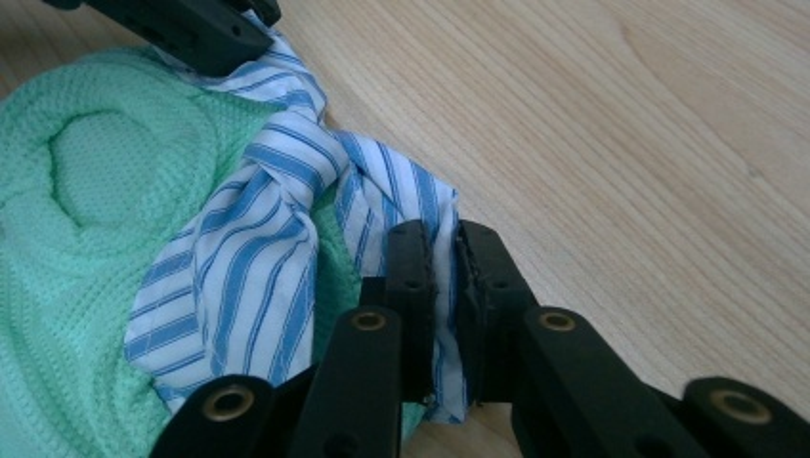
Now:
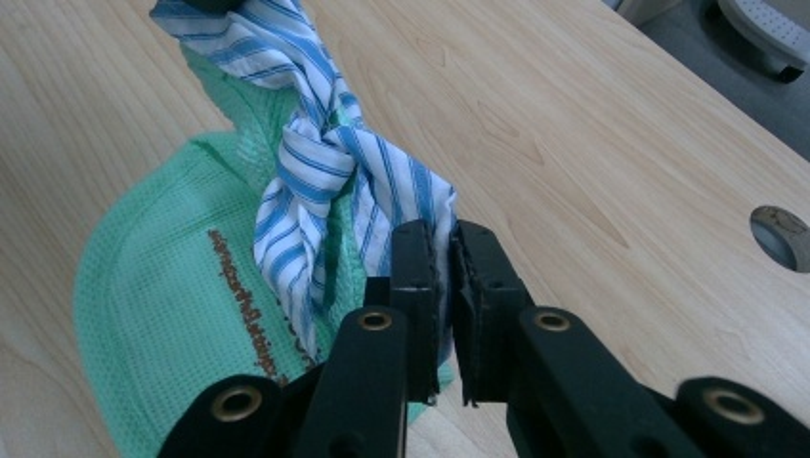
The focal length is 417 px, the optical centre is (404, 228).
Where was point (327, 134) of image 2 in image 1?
moved
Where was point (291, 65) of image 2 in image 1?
moved
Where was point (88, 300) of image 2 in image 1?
out of view
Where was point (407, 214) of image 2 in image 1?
moved
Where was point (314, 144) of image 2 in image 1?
moved
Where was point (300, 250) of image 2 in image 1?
moved
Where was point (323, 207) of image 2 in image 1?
moved
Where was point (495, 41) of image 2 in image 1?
out of view
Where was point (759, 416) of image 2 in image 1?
on the gripper
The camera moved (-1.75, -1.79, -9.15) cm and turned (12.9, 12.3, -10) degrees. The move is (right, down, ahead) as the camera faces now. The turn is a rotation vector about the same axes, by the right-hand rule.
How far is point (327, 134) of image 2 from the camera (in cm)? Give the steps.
In image 1: it moved, so can't triangulate
Estimated depth ~ 9.5 cm
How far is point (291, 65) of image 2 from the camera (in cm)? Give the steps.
In image 1: it moved, so can't triangulate
Estimated depth ~ 9.7 cm
